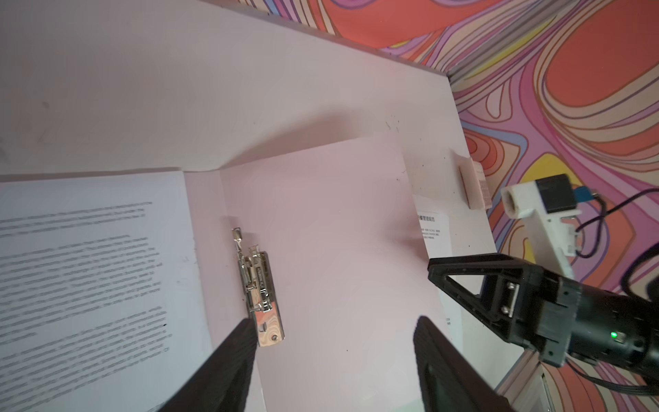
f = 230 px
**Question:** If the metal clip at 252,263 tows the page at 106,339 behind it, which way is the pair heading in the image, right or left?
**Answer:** right

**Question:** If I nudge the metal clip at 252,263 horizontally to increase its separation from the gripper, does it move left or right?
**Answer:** left

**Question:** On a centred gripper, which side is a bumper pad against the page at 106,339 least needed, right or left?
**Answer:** right

